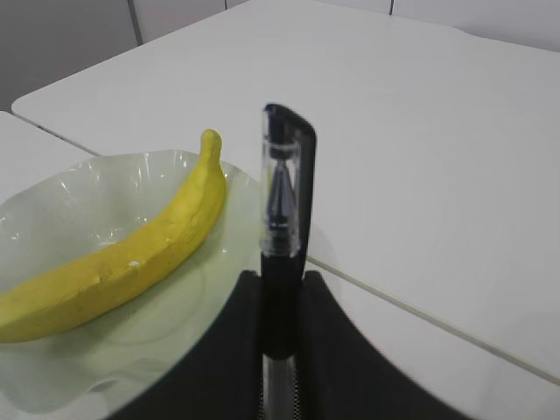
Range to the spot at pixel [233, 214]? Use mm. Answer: 344 millimeters
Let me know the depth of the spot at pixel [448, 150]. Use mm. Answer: 462 millimeters
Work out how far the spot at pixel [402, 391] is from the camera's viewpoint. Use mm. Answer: 66 millimeters
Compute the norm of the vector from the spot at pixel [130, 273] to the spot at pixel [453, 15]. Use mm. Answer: 700 millimeters
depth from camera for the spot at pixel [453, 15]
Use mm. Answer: 745 millimeters
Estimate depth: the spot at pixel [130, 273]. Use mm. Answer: 298 millimeters
